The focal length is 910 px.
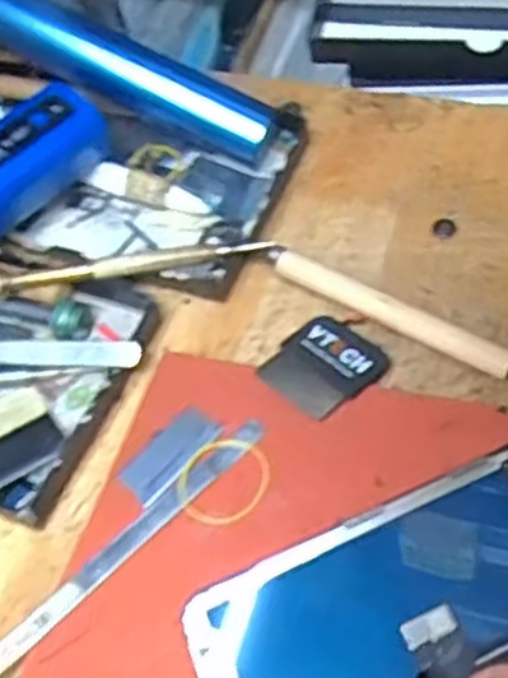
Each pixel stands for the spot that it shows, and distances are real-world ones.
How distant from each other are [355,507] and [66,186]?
0.202 m

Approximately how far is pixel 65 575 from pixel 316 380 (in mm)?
111

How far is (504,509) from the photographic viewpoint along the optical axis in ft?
0.996

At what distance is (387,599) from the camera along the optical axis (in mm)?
295

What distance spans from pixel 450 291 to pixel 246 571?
13.8 centimetres

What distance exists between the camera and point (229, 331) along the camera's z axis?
374mm

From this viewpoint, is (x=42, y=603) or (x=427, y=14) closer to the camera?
(x=42, y=603)

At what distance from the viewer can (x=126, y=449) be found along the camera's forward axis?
1.134 feet

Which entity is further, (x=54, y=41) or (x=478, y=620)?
(x=54, y=41)

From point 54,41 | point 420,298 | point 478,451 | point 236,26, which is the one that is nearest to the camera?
point 478,451

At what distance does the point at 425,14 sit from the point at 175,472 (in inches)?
10.10

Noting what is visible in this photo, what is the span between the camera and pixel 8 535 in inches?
13.32

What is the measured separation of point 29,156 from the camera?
1.255 ft

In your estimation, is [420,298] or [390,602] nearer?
[390,602]

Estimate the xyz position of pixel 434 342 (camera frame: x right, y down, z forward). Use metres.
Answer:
(0.069, 0.001, 0.344)

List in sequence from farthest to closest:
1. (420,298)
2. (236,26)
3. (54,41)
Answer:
(236,26), (54,41), (420,298)

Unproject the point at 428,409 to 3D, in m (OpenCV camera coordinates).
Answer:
(0.064, 0.026, 0.334)

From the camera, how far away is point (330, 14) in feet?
1.489

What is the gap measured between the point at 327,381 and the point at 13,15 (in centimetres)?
21.6

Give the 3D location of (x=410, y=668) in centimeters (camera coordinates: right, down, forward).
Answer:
(4.8, 10.0, 28.3)

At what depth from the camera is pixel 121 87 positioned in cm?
40.7

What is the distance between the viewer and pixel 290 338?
0.365m

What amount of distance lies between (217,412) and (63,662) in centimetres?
9.8
